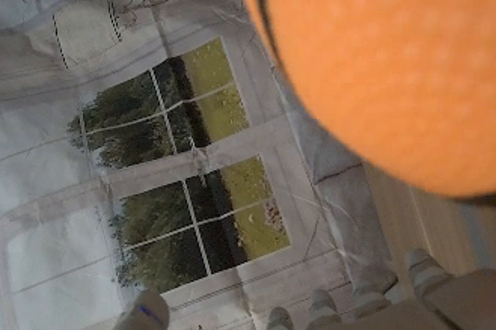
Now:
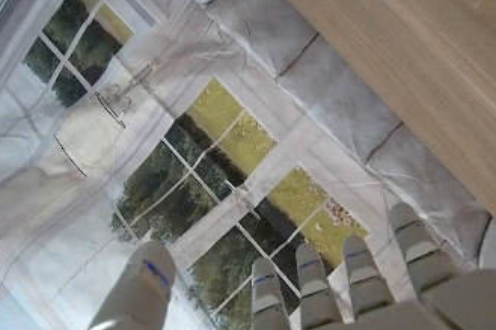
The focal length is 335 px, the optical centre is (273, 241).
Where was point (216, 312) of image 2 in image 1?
[129, 248]
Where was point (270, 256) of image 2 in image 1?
[198, 223]
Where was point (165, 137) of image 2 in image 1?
[152, 69]
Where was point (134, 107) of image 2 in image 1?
[136, 27]
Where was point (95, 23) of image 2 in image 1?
out of view
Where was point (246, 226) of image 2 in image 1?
[190, 187]
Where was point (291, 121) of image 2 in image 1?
[270, 113]
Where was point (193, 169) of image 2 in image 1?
[166, 112]
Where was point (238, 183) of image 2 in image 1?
[201, 145]
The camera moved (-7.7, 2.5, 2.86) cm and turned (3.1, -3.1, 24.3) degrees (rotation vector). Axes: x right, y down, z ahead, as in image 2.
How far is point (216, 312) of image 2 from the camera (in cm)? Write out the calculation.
Match in image 1: (129, 248)
Lens distortion: small, but non-square pixels can throw off triangulation
Depth ≈ 47.3 cm
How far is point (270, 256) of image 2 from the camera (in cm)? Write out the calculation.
Match in image 1: (198, 223)
Lens distortion: small
Without the rotation = (198, 223) rotated by (-3.1, 3.1, -24.3) degrees = (219, 269)
Disparity in x = 219 − 270 = -51 px
Pixels from centre = 219 − 273 = -54 px
Depth = (focal length × move right − pixels from centre × move ahead) / disparity = (335 × (-7.7) − (-54) × 2.86) / (-51) = (-2579.5 − (-154.44)) / (-51) = -2425.06 / (-51) = 47.6 cm
